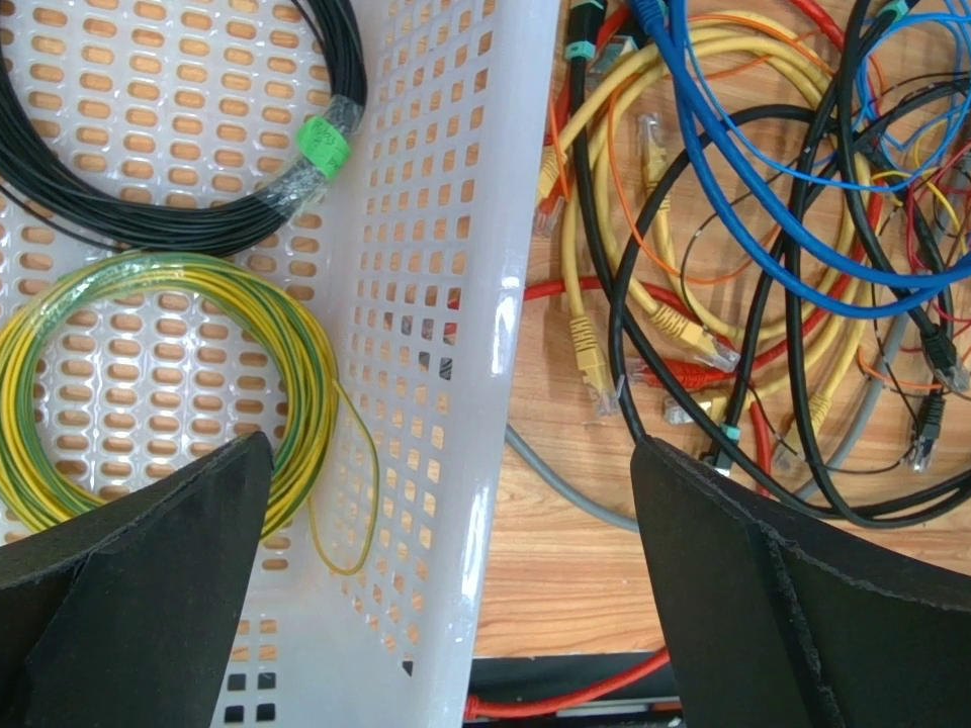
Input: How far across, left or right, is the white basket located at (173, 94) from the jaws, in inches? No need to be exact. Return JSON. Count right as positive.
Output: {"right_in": -4}
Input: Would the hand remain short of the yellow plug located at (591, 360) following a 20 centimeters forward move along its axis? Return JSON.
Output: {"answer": false}
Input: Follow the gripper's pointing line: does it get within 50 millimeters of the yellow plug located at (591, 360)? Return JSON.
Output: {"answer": false}
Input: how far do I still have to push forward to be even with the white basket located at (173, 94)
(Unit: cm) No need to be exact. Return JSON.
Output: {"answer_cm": 15}
